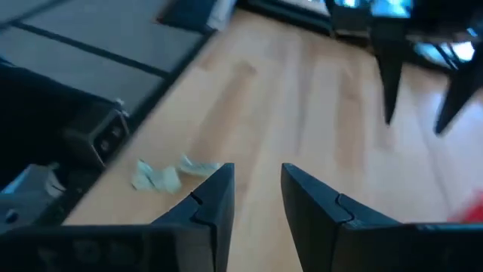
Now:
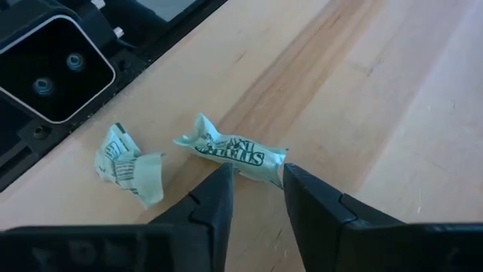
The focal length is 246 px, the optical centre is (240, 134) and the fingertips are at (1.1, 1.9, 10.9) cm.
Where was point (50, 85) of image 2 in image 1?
[107, 145]
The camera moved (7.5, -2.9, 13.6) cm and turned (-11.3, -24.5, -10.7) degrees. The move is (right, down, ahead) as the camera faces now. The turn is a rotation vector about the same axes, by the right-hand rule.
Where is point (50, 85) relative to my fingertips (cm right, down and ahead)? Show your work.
In image 1: (107, 145)
Lens distortion: small
Corrected for the turn = (107, 145) rotated by (11.3, 24.5, 10.7) degrees = (226, 84)
Disparity in x = 226 - 50 = 176 px
Pixels from centre = 226 - 240 = -14 px
Depth = (focal length * move right - pixels from centre * move ahead) / disparity = (246 * 7.5 - (-14) * 13.6) / 176 = (1845 - (-190.4)) / 176 = 2035.4 / 176 = 11.6 cm
Right of the camera = (x - centre x) * depth / focal length = (50 - 240) * 11.6 / 246 = -9.0 cm
Down from the camera = (y - centre y) * depth / focal length = (85 - 134) * 11.6 / 246 = -2.3 cm
Offset = (right, down, depth) - fingertips = (-9.0, -2.3, 11.6) - (1.1, 1.9, 10.9) = (-10.1, -4.2, 0.7) cm
Between the fingers? no
